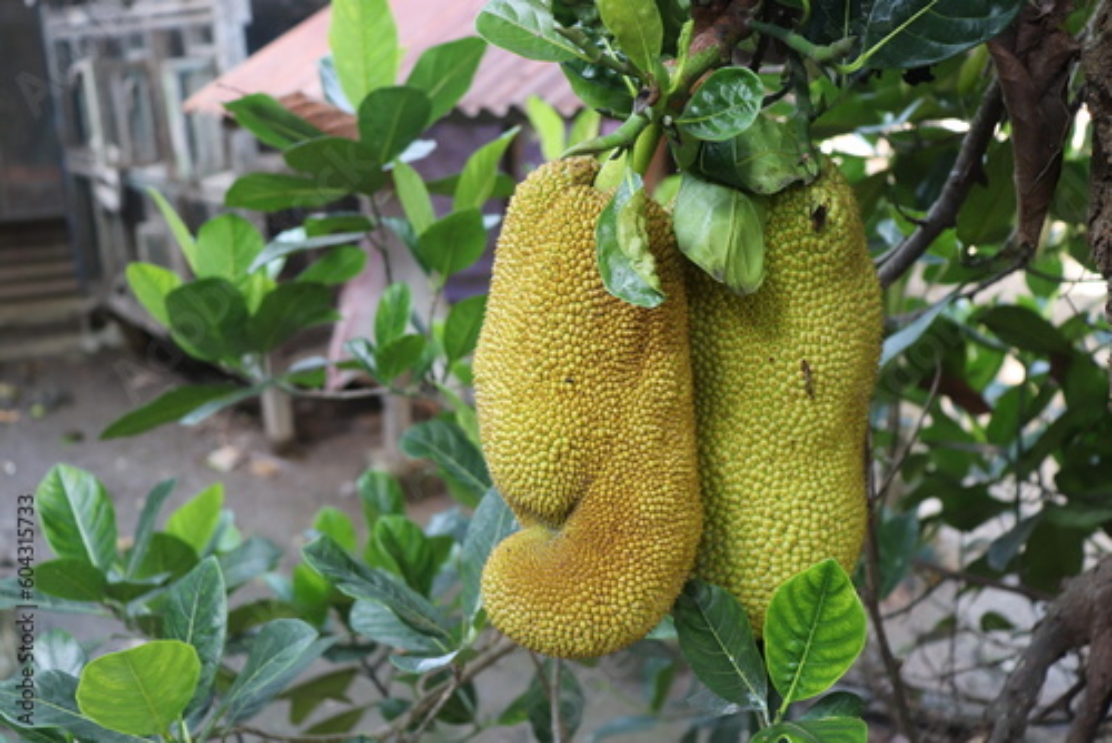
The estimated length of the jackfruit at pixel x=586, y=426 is 0.3 metres.
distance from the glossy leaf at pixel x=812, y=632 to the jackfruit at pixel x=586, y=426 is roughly 0.2 metres
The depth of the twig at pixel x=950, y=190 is 1.4 metres.
